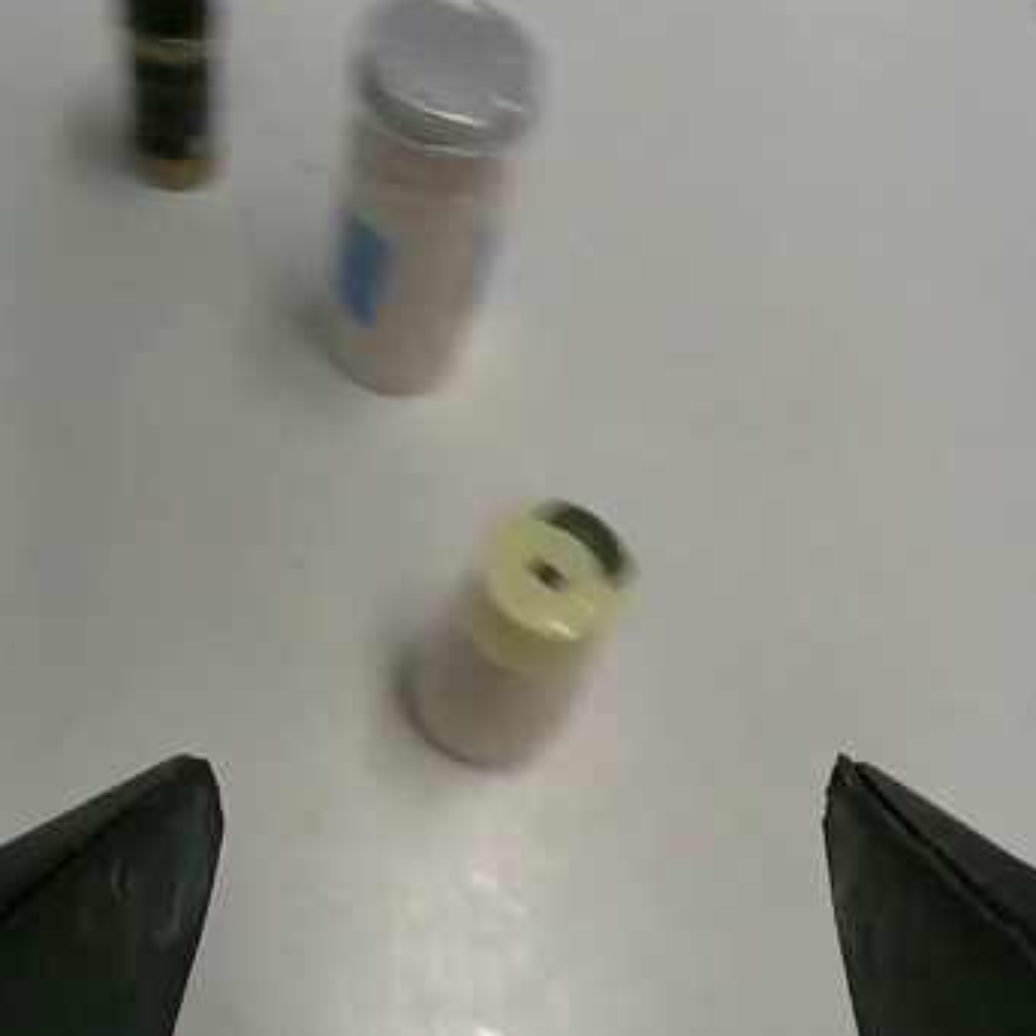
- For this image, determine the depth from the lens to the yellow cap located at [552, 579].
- approximately 0.359 metres
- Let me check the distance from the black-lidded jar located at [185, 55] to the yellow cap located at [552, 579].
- approximately 0.267 metres
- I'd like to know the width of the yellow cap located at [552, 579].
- approximately 0.042 metres
